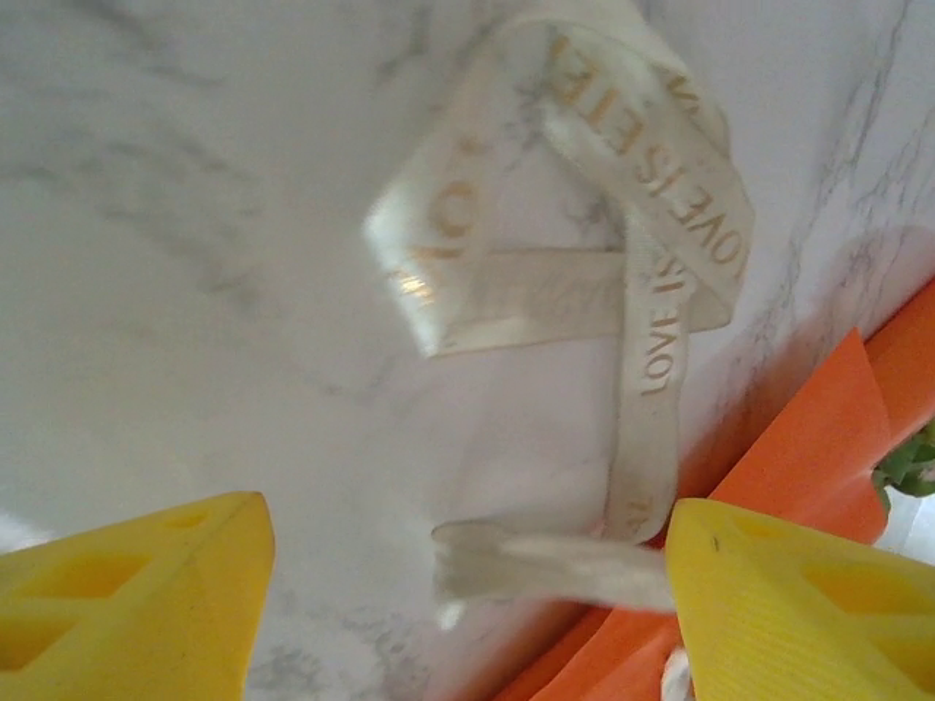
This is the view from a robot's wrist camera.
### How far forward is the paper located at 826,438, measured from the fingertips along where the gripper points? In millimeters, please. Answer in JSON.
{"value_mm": 126}

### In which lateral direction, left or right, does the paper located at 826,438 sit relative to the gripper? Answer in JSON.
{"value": "right"}

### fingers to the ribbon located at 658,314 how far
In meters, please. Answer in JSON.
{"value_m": 0.109}

